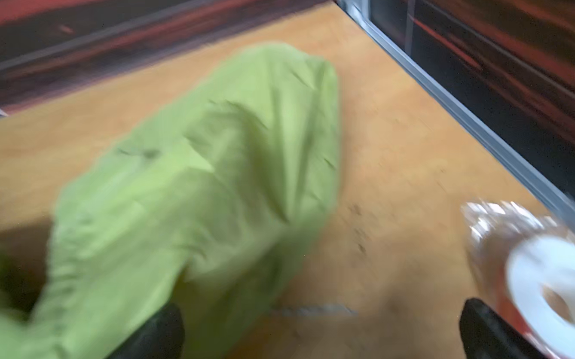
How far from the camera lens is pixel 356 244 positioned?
19.4 centimetres

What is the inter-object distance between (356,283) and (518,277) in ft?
0.280

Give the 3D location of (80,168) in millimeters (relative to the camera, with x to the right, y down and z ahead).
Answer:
(-194, -12, 297)

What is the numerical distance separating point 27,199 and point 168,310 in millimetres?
275

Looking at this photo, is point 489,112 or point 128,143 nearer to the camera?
point 128,143

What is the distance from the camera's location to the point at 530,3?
0.602 ft

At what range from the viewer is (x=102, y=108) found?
0.352 meters

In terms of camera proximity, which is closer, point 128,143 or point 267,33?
point 128,143

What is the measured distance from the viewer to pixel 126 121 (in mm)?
327

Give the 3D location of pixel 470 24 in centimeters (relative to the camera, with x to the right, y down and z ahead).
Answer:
(17.2, -13.7, 24.2)

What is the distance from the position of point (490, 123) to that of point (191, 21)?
0.391m

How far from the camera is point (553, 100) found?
0.643ft

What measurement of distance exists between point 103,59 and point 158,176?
31.9 cm

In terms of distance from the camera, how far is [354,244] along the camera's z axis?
194 mm

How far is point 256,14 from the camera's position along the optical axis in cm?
41.3

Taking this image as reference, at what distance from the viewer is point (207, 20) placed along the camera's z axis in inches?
15.75

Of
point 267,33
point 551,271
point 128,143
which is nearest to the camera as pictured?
point 551,271

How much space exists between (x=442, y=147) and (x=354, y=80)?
0.114 metres

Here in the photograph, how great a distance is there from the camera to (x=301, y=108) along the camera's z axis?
0.183 metres

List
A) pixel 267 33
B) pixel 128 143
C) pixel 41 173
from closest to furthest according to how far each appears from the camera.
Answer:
pixel 128 143 → pixel 41 173 → pixel 267 33

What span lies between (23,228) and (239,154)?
0.220 m

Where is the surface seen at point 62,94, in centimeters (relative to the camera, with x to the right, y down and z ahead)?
(-28.7, -10.5, 39.8)
